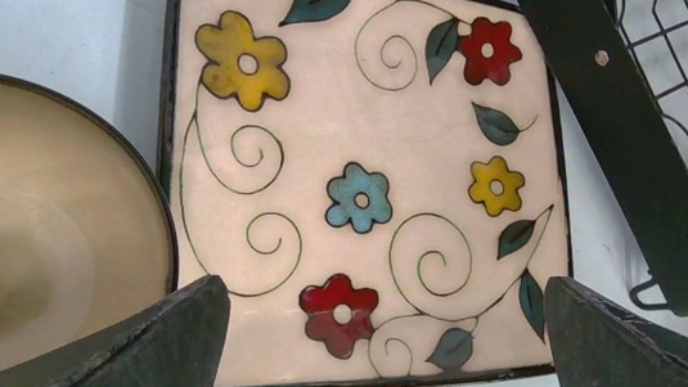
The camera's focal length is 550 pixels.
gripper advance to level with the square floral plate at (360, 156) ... 12.6 centimetres
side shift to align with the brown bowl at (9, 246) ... left: 14.7 centimetres
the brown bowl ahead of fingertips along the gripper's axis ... 5.0 centimetres
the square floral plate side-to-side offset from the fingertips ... left: 1.2 centimetres
